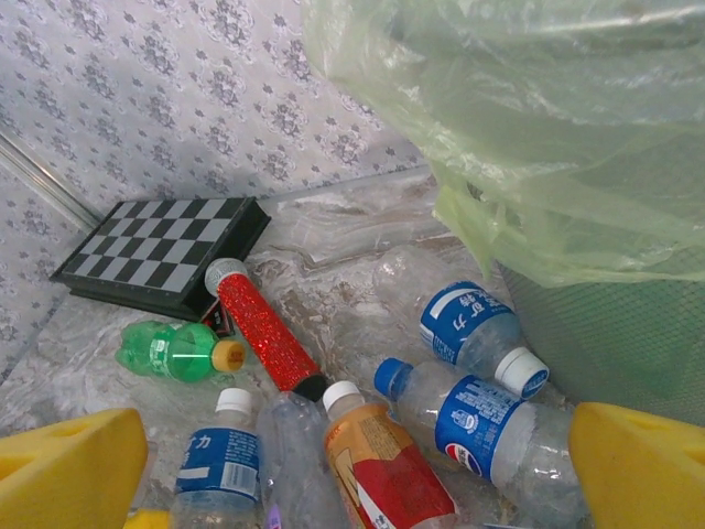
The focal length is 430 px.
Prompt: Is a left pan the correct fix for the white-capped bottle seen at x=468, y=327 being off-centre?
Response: No

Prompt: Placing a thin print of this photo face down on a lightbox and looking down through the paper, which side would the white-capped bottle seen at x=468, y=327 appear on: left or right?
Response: Left

